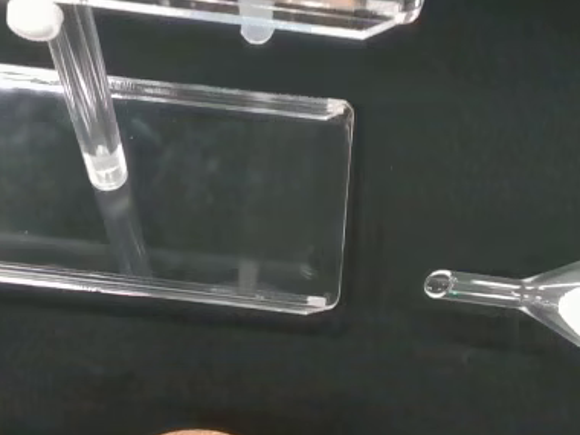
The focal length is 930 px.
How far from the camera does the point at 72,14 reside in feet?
0.898

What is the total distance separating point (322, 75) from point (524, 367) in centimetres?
15.1

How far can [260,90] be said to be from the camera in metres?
0.409

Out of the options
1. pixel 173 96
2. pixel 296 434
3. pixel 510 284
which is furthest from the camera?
pixel 173 96

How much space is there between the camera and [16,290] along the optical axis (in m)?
0.364

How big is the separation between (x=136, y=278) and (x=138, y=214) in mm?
28

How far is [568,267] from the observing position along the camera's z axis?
36.7cm

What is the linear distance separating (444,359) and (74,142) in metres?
0.176

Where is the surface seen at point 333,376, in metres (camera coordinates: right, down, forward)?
(0.016, 0.060, 0.357)

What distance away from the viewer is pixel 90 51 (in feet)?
0.972

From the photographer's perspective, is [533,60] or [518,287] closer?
[518,287]

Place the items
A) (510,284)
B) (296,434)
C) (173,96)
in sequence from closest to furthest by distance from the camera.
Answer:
(296,434), (510,284), (173,96)

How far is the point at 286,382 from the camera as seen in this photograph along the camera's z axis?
35.5 cm

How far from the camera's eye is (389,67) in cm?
41.7

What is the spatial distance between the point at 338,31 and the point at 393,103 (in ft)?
0.631

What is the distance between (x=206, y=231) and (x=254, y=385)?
66 millimetres

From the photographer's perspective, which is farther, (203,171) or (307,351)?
(203,171)

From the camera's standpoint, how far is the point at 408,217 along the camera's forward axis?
1.268 feet

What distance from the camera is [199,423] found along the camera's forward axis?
1.136ft

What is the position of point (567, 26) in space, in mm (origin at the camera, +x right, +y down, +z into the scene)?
(126, -87, 431)

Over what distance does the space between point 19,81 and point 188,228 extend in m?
0.103

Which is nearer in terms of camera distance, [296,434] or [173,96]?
[296,434]

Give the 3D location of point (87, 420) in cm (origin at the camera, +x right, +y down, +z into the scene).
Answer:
(-7.5, 7.5, 34.4)
